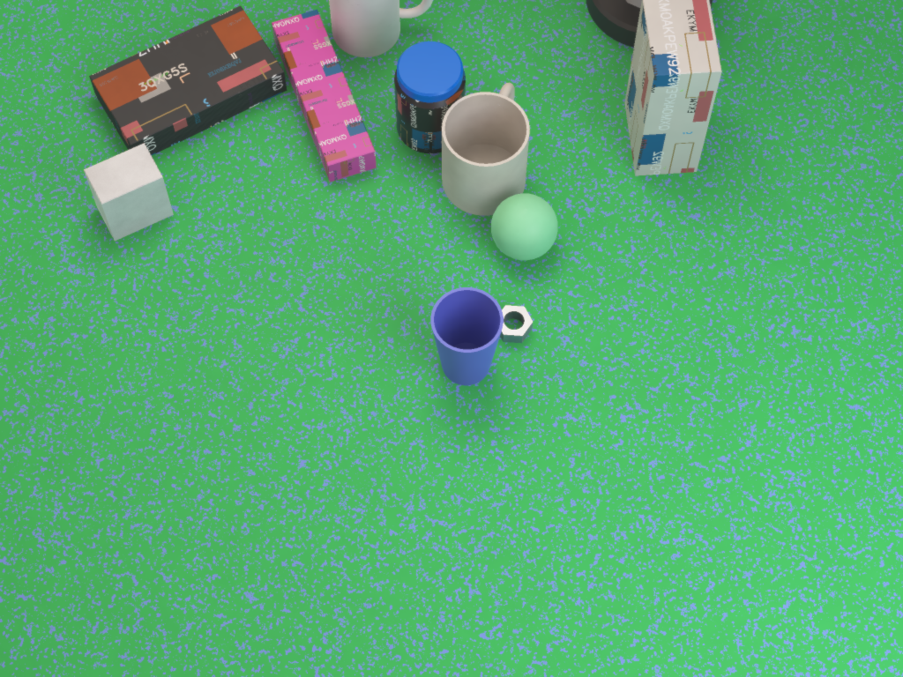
[request] Tell me how far into the scene the nut at (x=519, y=332) sits, measured from the camera.
A) 3.17 m
B) 0.89 m
C) 5.97 m
D) 1.68 m
[reply] D
[request] Give the depth of pixel (x=290, y=78) relative to the camera.
A) 1.82 m
B) 1.10 m
C) 3.01 m
[reply] A
[request] I need the actual distance from the box at (x=324, y=95) to the nut at (x=519, y=332), not the on-screen one.
A) 0.33 m
B) 0.61 m
C) 0.18 m
[reply] A
